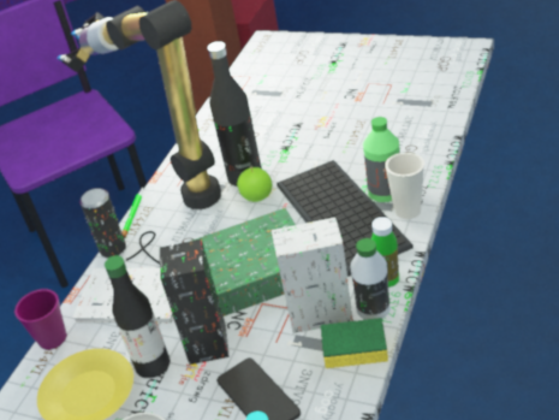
Q1. distance from the can at [103, 223] to the plate at [84, 389]?
A: 0.48 m B: 0.32 m
A1. B

Q2. distance from the cup at [46, 327] to point [271, 146]?
A: 0.64 m B: 1.32 m C: 2.74 m
A2. A

Q3. distance from point [215, 218] to point [51, 416]?
A: 0.11 m B: 0.24 m C: 0.51 m
A3. C

Q4. distance from point [338, 267] to point [227, 183]?
A: 0.96 m B: 0.48 m C: 0.24 m
A4. B

Q5. distance from point [320, 314] to point [366, 230]?
A: 0.23 m B: 0.16 m
A5. A

Q6. Where along the depth axis is the cup at [46, 327], counting from the camera?
A: 0.65 m B: 1.36 m C: 0.31 m D: 2.86 m
A6. B

Q7. Quick one: the plate at [84, 389] or point [227, 183], which is farther out from the camera?
A: the plate at [84, 389] B: point [227, 183]
A7. B

Q8. Depth reading at point [320, 314]?
A: 2.82 m B: 1.33 m
A8. B

